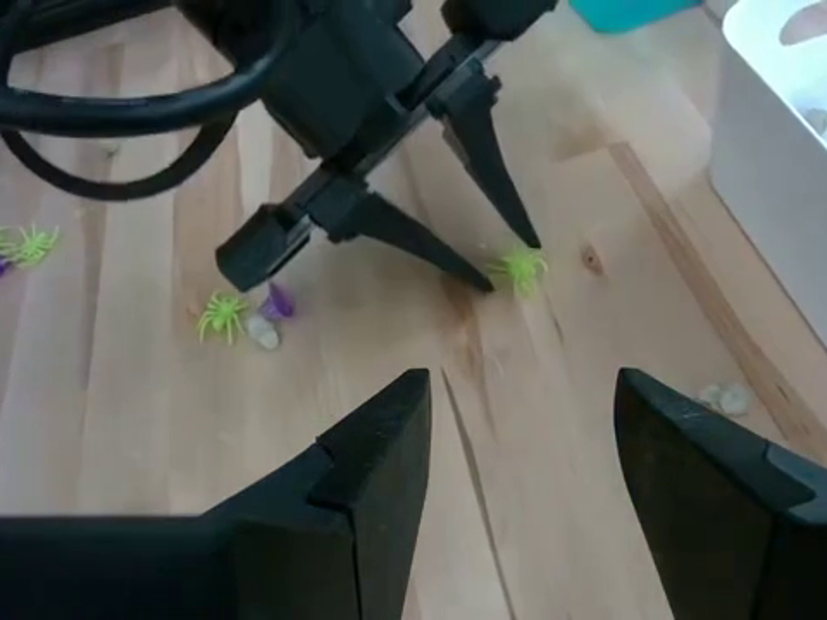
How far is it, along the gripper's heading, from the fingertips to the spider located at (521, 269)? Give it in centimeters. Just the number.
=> 16.8
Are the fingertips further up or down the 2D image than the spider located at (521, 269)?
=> down
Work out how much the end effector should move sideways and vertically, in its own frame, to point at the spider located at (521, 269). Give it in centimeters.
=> 0.8 right, 2.3 down
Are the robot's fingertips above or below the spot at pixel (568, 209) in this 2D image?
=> below
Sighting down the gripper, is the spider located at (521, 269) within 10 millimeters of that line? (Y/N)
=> N
